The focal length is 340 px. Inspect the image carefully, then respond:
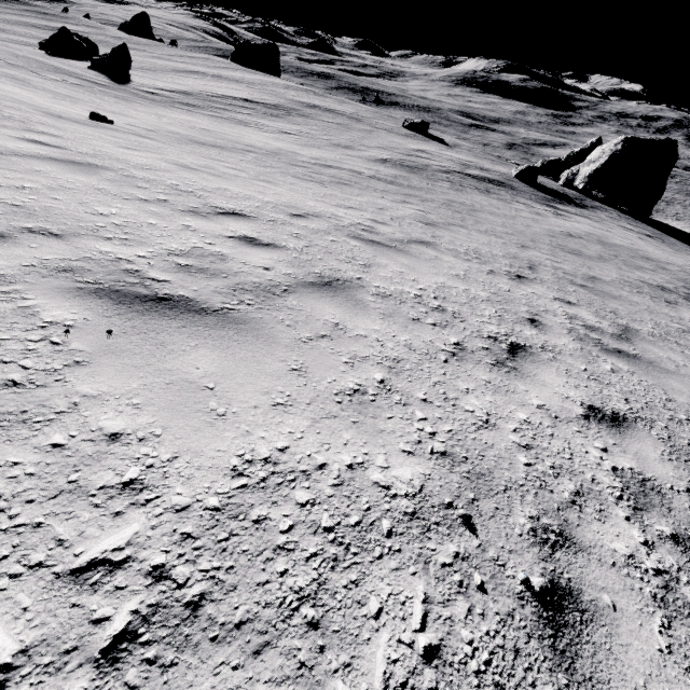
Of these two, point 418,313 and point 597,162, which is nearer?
point 418,313

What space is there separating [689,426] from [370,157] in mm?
20296

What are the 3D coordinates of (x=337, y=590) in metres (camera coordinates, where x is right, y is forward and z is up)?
(-0.03, 1.26, -0.89)

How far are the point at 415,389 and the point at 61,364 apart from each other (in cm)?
216

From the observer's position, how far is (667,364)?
5277 mm

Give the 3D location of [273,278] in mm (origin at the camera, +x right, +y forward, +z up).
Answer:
(-719, 3459, 665)

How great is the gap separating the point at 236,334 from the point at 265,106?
113 feet

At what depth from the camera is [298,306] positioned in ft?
10.3

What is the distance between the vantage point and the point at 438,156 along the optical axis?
1065 inches

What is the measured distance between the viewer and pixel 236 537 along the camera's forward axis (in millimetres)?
1293

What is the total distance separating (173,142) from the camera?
1013 centimetres

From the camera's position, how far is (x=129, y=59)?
26.6 metres

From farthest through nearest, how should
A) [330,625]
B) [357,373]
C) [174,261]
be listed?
[174,261], [357,373], [330,625]

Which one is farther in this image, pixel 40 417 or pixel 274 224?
pixel 274 224

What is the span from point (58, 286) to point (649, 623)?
3.69m

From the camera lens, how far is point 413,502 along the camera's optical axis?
171 cm

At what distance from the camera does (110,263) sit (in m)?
2.69

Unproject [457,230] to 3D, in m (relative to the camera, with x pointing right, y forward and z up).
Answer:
(3.22, 9.87, 3.28)

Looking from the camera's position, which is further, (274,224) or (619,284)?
(619,284)

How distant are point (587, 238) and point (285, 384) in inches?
684

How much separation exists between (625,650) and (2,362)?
2998mm

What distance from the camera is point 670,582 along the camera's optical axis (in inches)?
72.2

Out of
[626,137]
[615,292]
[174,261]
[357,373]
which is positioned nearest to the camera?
[357,373]
